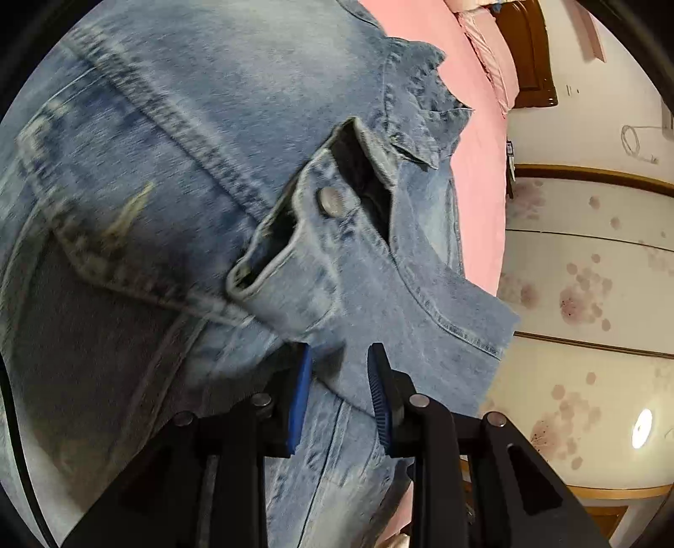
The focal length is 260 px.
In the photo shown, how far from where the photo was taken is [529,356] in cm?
105.1

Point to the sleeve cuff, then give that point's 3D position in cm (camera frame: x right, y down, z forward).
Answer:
(303, 236), at (-1.5, -2.2, 11.5)

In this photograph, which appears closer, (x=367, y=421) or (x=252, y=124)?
(x=252, y=124)

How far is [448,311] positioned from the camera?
20.5 centimetres

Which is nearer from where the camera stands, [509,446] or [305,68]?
[509,446]

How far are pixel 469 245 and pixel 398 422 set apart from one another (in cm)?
39.8

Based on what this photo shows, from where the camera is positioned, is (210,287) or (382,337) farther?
(382,337)

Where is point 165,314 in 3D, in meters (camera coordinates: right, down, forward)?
(-0.065, 0.011, 0.083)

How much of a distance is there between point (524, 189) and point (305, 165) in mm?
2180

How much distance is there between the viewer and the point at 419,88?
217 mm

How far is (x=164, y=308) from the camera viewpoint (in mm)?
82

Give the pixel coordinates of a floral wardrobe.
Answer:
(589,274)

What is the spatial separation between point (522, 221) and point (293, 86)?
1905 millimetres

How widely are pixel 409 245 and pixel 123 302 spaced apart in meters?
0.17

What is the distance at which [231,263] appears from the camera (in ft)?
0.33

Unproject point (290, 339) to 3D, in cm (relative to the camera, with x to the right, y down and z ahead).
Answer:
(-2.3, 2.7, 12.7)

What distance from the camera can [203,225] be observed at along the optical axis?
0.09 m

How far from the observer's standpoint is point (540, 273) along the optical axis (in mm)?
1205

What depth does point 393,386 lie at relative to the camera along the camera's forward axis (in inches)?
3.33
